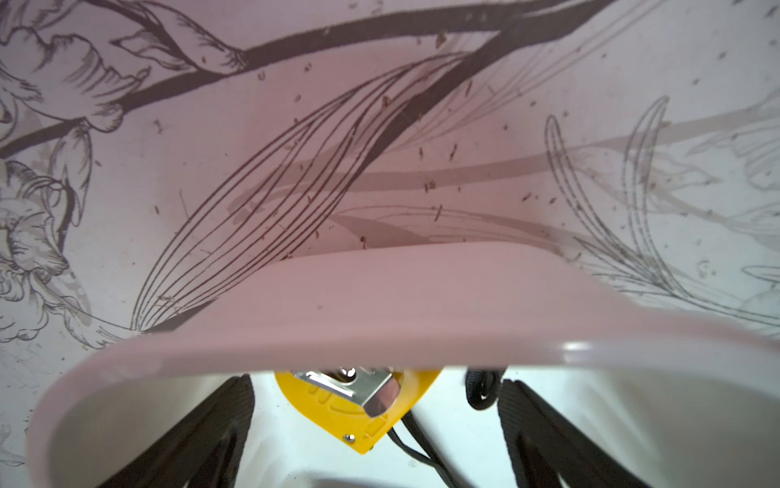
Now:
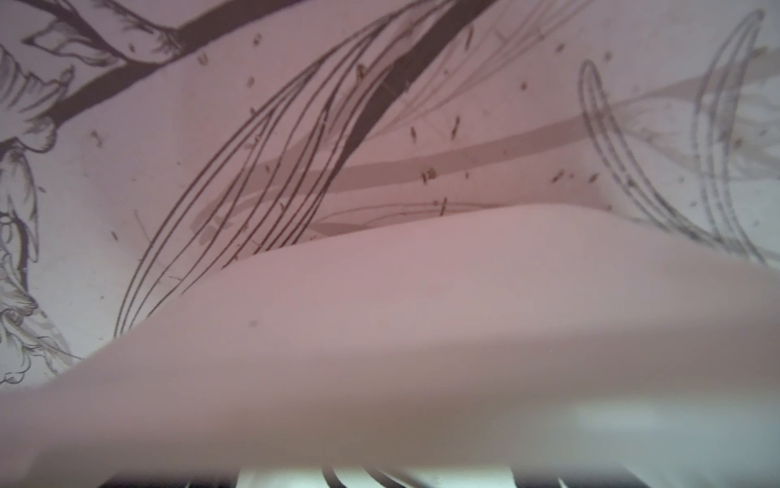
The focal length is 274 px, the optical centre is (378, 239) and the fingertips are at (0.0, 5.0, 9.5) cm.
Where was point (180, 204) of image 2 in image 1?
[222, 188]
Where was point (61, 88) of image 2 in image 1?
[136, 82]
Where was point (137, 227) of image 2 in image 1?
[179, 204]
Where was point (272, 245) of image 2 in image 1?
[296, 229]
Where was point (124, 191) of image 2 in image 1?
[174, 172]
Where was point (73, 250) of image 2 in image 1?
[115, 218]
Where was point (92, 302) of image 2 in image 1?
[123, 267]
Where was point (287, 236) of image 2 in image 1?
[309, 223]
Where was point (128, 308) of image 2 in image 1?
[156, 275]
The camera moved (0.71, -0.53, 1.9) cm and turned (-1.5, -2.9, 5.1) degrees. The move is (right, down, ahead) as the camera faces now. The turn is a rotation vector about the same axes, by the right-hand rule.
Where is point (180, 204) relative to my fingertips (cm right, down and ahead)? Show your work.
In image 1: (222, 188)
Lens distortion: small
Without the rotation = (222, 188) rotated by (1.5, 2.9, -5.1) degrees = (235, 195)
Parallax in x = 235 - 180 = 55 px
Pixels from centre = 235 - 378 = -143 px
Depth = (focal length * move right - pixels from centre * move ahead) / parallax = (274 * 0.71 - (-143) * 1.9) / 55 = (194.54 - (-271.7)) / 55 = 466.24 / 55 = 8.5 cm
Right of the camera = (x - centre x) * depth / focal length = (180 - 378) * 8.5 / 274 = -6.1 cm
Down from the camera = (y - centre y) * depth / focal length = (204 - 239) * 8.5 / 274 = -1.1 cm
Offset = (right, down, depth) - fingertips = (-6.1, -1.1, 8.5) - (0.0, 5.0, 9.5) = (-6.1, -6.1, -1.0) cm
If I closed now, would that point be between the fingertips? no
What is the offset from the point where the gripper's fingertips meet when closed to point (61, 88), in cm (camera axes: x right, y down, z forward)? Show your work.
In image 1: (136, 82)
Lens distortion: small
Without the rotation = (136, 82) rotated by (1.5, 2.9, -5.1) degrees = (144, 100)
Parallax in x = 144 - 61 = 83 px
Pixels from centre = 144 - 378 = -234 px
Depth = (focal length * move right - pixels from centre * move ahead) / parallax = (274 * 0.71 - (-234) * 1.9) / 83 = (194.54 - (-444.6)) / 83 = 639.14 / 83 = 7.7 cm
Right of the camera: about -9.0 cm
Down from the camera: about -4.0 cm
Offset = (right, down, depth) - fingertips = (-9.0, -4.0, 7.7) - (0.0, 5.0, 9.5) = (-9.0, -9.0, -1.8) cm
If I closed now, would that point be between the fingertips? no
